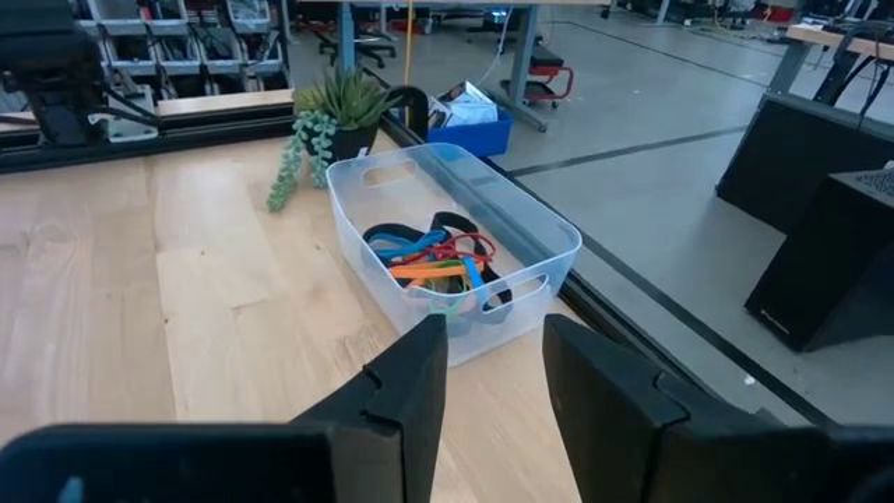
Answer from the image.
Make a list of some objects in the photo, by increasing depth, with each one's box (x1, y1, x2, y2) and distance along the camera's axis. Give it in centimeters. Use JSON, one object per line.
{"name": "clear plastic bin", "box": [327, 144, 581, 366], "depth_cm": 39.5}
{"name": "potted succulent plant", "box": [267, 68, 397, 211], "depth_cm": 50.0}
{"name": "black computer tower", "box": [746, 170, 894, 351], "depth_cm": 136.8}
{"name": "clear plastic bin", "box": [99, 36, 158, 77], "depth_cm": 179.1}
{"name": "clear plastic bin", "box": [154, 36, 201, 75], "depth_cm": 186.9}
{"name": "clear plastic bin", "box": [194, 27, 244, 75], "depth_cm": 195.3}
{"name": "black computer tower", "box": [717, 94, 894, 233], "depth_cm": 197.3}
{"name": "clear plastic bin", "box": [239, 29, 284, 73], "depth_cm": 200.0}
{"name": "clear plastic bin", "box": [257, 67, 292, 91], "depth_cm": 209.2}
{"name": "blue plastic bin", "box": [427, 109, 513, 158], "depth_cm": 245.4}
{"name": "red stool", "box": [500, 46, 574, 109], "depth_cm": 305.9}

